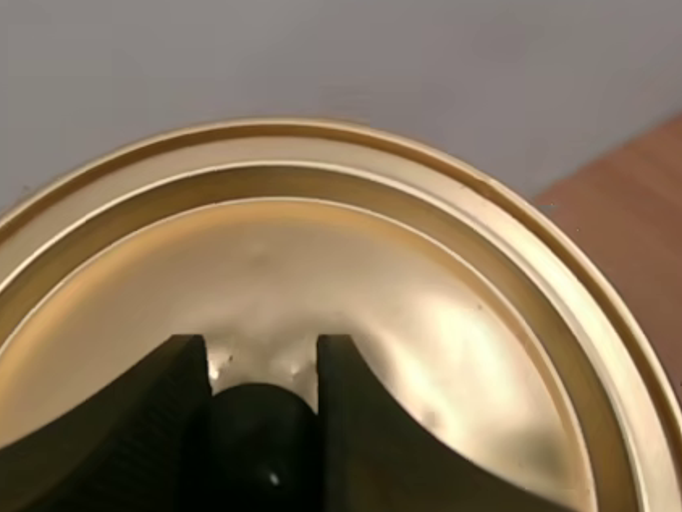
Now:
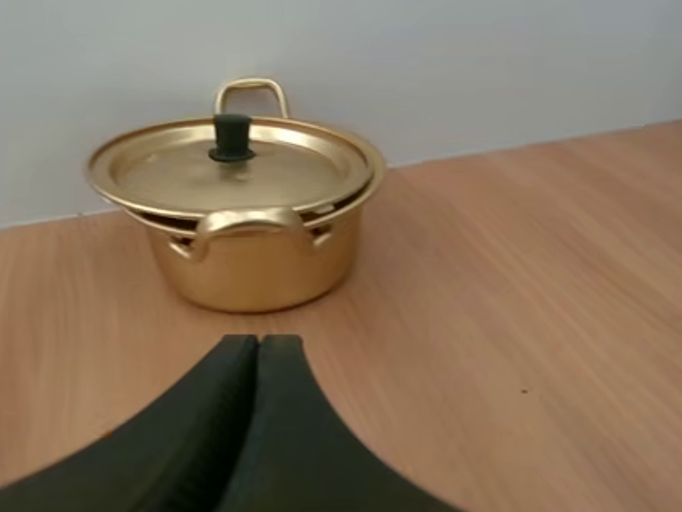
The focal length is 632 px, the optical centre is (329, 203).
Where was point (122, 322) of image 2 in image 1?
out of view
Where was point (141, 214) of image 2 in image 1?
out of view
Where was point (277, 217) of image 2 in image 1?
out of view
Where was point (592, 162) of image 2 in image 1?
[667, 194]
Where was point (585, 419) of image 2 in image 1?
out of view
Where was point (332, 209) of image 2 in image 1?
out of view
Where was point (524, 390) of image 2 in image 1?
out of view
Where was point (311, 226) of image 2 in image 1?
out of view
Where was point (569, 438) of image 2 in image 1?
out of view
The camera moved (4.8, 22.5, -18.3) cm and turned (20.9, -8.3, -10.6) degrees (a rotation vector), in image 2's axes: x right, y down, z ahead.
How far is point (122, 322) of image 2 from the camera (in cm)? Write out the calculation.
Same point in image 1: out of view, so can't triangulate
Depth by eye ≈ 36.6 cm
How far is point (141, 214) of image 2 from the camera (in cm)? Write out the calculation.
Same point in image 1: out of view, so can't triangulate
Depth by eye ≈ 33.0 cm
